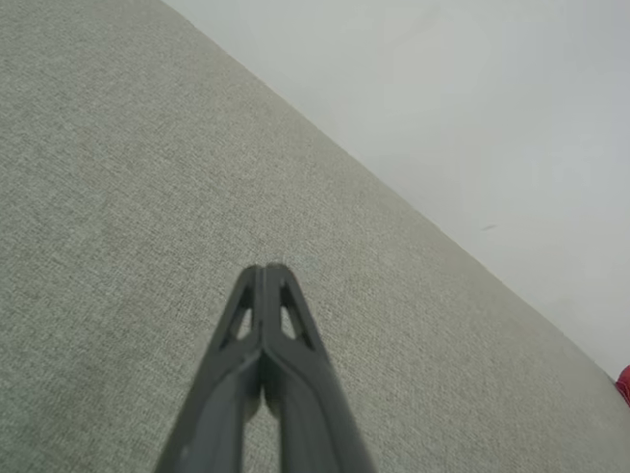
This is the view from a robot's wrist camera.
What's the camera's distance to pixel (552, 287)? 27.8 in.
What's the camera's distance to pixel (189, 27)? 15.8 in.
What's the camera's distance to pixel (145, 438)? 5.8 in.
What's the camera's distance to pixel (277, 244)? 9.9 in.
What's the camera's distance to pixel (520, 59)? 21.7 in.
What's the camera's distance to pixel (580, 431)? 14.3 in.
